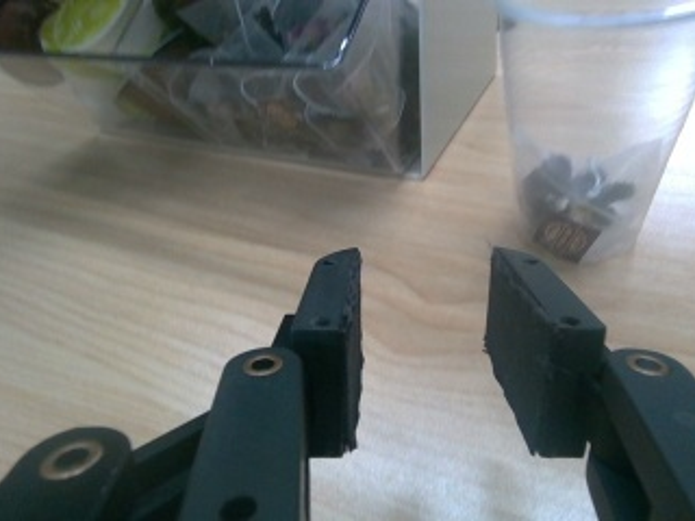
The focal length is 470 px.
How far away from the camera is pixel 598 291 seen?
0.542 feet

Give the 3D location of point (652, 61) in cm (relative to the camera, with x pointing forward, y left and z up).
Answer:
(11.5, -7.9, 5.2)

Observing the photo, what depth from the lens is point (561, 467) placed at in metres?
0.13

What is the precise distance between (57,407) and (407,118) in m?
0.18

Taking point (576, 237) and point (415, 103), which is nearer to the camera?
point (576, 237)

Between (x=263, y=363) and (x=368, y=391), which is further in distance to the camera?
(x=368, y=391)

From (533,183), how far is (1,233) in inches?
11.32

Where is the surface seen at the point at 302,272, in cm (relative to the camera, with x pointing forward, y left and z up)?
(20.6, 1.9, -0.5)

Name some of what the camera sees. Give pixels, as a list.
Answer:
- clear plastic cup (607, 120)

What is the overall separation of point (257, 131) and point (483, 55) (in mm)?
141

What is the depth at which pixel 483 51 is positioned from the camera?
0.27m

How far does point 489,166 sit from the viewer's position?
233mm

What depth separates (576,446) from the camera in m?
0.07

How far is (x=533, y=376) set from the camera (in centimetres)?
7.6

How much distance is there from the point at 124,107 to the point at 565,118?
25.9cm

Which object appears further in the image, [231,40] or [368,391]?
[231,40]

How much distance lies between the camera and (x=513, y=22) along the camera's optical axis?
12.8 cm

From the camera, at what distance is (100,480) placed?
0.175ft
